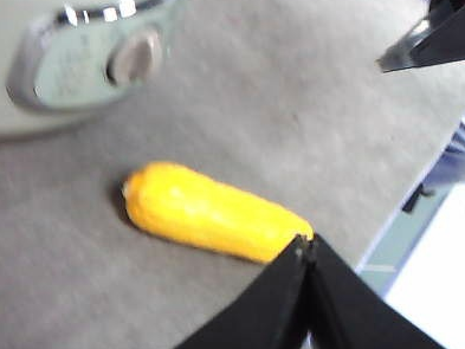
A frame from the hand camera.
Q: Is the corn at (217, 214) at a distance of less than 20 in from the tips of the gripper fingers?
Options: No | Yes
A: Yes
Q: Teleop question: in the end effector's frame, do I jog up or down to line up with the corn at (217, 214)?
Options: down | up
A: down
